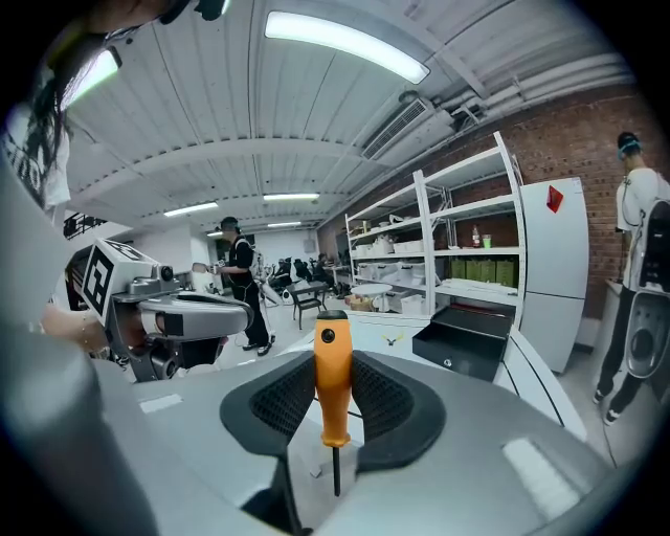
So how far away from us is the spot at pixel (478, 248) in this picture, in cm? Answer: 116.3 centimeters
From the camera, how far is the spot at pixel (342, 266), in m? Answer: 4.843 meters
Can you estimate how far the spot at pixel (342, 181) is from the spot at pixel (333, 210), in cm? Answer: 173.6 centimeters
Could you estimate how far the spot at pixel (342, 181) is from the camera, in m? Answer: 3.627 meters
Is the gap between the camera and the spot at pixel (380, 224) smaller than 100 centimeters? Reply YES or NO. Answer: NO
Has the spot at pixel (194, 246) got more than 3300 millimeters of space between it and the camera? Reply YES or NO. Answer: YES
